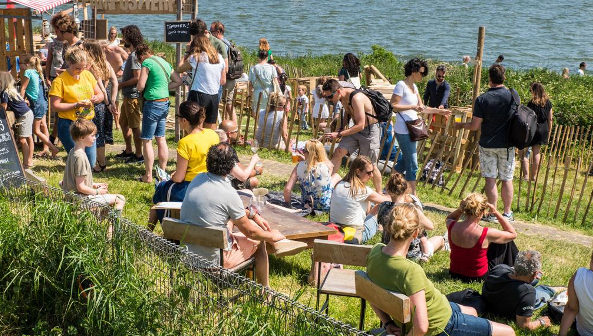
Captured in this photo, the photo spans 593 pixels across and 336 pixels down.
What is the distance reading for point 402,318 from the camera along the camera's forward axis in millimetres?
4452

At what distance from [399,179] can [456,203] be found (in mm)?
3732

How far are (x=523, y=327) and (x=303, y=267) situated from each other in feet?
6.24

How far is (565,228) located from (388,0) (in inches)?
2743

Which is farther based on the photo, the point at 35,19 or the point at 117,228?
the point at 35,19

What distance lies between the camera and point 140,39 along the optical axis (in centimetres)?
936

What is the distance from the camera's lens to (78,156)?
259 inches

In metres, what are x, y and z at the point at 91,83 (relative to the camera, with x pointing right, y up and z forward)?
(-2.33, 0.96, 8.25)

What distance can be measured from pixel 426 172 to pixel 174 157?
3.77m

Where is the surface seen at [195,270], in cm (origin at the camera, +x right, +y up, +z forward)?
(-62, -63, 455)

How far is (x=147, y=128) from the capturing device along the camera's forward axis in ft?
28.9

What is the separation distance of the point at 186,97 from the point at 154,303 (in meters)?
6.02

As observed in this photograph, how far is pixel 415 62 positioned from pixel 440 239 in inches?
90.1

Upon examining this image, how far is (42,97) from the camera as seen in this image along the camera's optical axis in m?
9.57

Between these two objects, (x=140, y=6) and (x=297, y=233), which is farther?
(x=140, y=6)

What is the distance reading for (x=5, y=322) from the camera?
5314 millimetres

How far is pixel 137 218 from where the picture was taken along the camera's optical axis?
24.4ft

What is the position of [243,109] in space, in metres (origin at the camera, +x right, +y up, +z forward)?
(-0.98, 1.07, 13.58)

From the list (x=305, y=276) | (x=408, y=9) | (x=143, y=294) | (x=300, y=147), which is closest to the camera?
(x=143, y=294)

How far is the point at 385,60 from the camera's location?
21815mm

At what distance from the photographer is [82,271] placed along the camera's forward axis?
499 cm

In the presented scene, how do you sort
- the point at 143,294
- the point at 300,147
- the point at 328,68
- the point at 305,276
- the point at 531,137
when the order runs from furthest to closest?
1. the point at 328,68
2. the point at 300,147
3. the point at 531,137
4. the point at 305,276
5. the point at 143,294

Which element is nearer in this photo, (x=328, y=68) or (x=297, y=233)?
(x=297, y=233)
